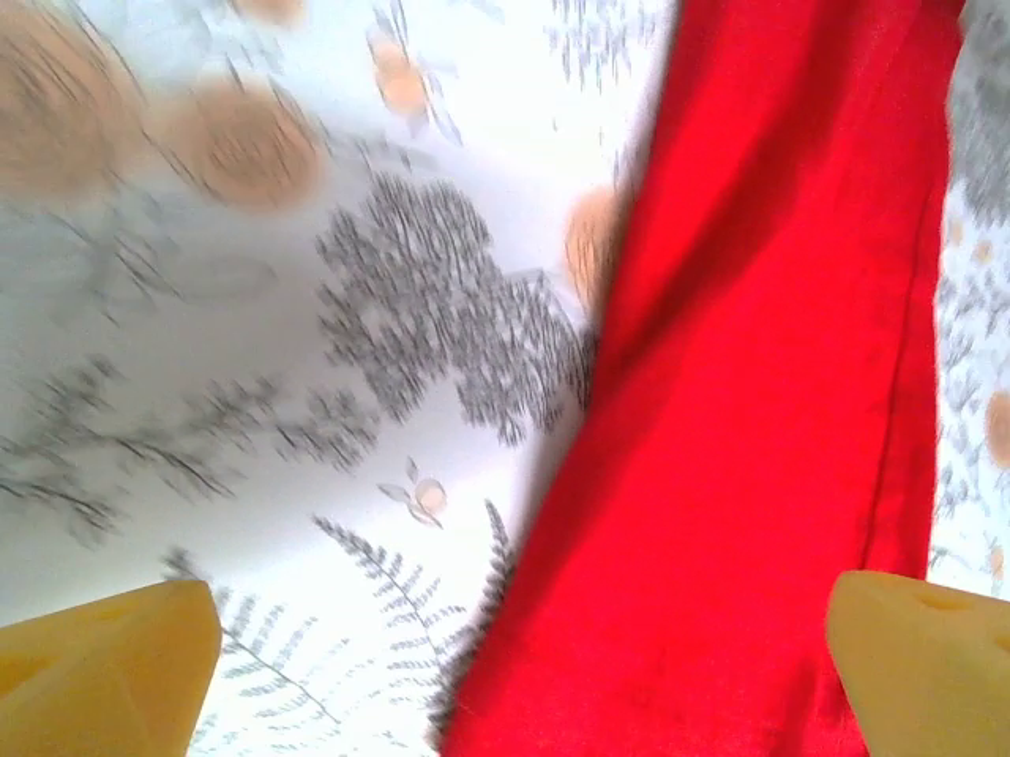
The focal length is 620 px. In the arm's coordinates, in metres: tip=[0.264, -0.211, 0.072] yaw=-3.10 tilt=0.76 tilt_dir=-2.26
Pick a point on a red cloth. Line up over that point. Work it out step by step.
Red cloth: pixel (748, 461)
Where the gripper would land: (385, 546)
Error right in the image ~ 0.124 m
Error up in the image ~ 0.015 m
Image right, in the arm's axes = (cos(yaw), sin(yaw)) = (cos(-3.10), sin(-3.10)) = (-0.999, -0.042)
Image up, in the arm's axes = (-sin(yaw), cos(yaw)) = (0.042, -0.999)
Move = error right * image right + error up * image up = 0.124 * (-0.999, -0.042) + 0.015 * (0.042, -0.999) = (-0.123, -0.020) m
Target = tip + move = (0.264, -0.211) + (-0.123, -0.020) = (0.141, -0.231) m
Length of the move = sqrt((-0.123)**2 + (-0.020)**2) = 0.125 m
Lined up already (within 0.02 m)? 0.125 >= 0.02, so no
